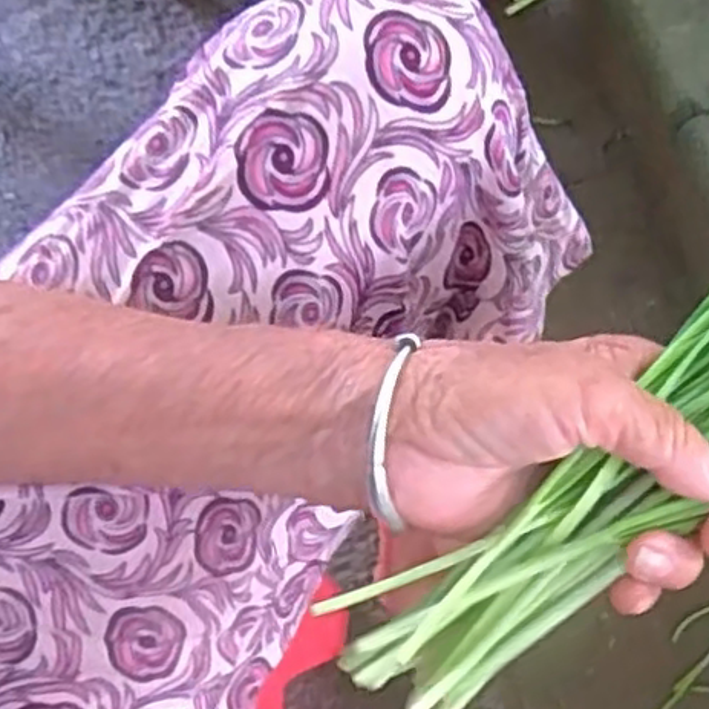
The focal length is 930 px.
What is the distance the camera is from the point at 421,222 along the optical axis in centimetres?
33.9

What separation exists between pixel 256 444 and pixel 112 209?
0.103 metres

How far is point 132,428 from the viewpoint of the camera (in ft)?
0.951

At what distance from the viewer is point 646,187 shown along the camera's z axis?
30.89 inches

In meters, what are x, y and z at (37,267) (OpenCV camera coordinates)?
(-0.103, -0.028, 0.344)

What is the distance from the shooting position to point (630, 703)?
640mm

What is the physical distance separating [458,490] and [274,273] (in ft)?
0.325

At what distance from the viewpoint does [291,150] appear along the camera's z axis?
1.044 feet

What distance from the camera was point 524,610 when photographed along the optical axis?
27.2cm

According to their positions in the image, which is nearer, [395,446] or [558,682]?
[395,446]

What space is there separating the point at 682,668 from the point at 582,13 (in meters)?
0.594

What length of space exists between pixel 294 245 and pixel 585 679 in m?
0.474

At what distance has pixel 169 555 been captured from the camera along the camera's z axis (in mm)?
345

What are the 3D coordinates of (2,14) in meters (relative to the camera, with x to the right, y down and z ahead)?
(-0.336, -0.332, 1.040)

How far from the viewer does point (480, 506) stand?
28.0 centimetres

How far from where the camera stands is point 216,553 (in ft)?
1.167

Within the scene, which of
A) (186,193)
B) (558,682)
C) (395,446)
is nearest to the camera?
(395,446)

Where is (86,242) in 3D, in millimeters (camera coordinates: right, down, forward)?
(-85, -36, 337)

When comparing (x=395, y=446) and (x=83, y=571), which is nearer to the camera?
(x=395, y=446)

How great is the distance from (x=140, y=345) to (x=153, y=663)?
0.128 metres

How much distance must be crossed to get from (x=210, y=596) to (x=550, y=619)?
14.1 centimetres

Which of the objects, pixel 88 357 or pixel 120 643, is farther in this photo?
pixel 120 643

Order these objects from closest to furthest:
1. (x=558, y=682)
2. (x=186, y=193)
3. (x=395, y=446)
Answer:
(x=395, y=446)
(x=186, y=193)
(x=558, y=682)
